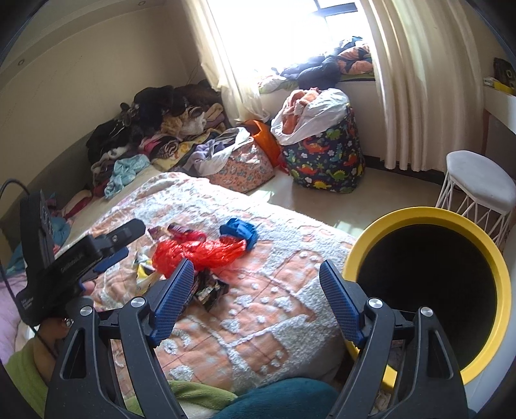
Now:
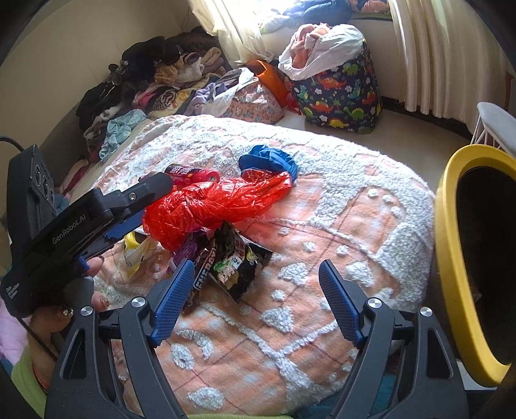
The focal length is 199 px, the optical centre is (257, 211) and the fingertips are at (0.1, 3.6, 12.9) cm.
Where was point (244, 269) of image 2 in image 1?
[212, 293]
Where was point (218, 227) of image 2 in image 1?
[201, 270]
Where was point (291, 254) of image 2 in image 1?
[243, 289]
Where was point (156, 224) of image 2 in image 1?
[163, 264]
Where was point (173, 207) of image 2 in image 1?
[174, 255]
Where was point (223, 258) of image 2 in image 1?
[202, 289]
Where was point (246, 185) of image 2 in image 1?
[220, 246]
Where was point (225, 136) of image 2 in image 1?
[213, 205]
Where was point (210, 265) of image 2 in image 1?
[194, 291]
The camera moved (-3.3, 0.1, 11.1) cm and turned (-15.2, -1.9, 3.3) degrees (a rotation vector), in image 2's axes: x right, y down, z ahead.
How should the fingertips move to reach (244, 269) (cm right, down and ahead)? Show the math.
Same point in image 1: (212, 293)
Lens distortion: too large to triangulate
Depth by eye ≈ 13.5 cm
Right of the camera ≈ -0.9 cm
Down from the camera ≈ 4.1 cm
From the fingertips = (right, down, depth) - fingertips = (-0.9, 4.1, 13.5) - (0.1, 3.6, 12.9) = (-1.0, 0.5, 0.6) cm
Would closing now pinch that exact spot? yes
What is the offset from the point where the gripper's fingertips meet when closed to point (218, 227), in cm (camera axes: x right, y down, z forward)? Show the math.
Same point in image 1: (201, 270)
Lens distortion: small
Without the rotation = (201, 270) rotated by (15.2, 1.9, -3.3) degrees = (212, 218)
Parallax in y = 218 - 227 = -9 px, too small to triangulate
Depth by eye ≈ 16.8 cm
Right of the camera = (x - centre x) × depth / focal length = (218 - 257) × 16.8 / 199 = -3.3 cm
Down from the camera = (y - centre y) × depth / focal length = (227 - 211) × 16.8 / 199 = 1.4 cm
From the fingertips = (right, down, depth) - fingertips = (-3.3, 1.4, 16.8) - (0.1, 3.6, 12.9) = (-3.4, -2.2, 3.9) cm
Would closing now pinch that exact spot? no
